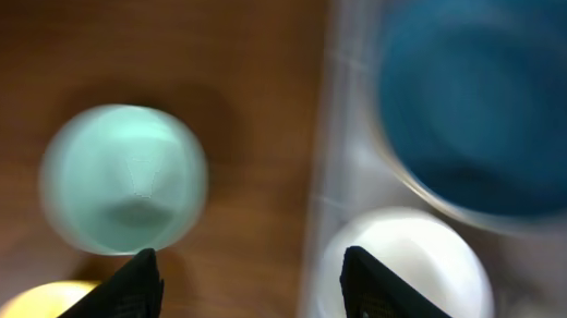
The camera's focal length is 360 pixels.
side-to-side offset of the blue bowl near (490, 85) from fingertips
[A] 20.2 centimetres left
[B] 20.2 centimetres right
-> [B] 20.2 centimetres right
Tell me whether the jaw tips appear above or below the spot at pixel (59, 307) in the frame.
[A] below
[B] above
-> [B] above
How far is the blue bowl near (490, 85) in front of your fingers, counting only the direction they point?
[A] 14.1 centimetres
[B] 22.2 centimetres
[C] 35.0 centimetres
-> [B] 22.2 centimetres
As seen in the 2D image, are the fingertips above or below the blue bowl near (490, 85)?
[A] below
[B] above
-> [A] below
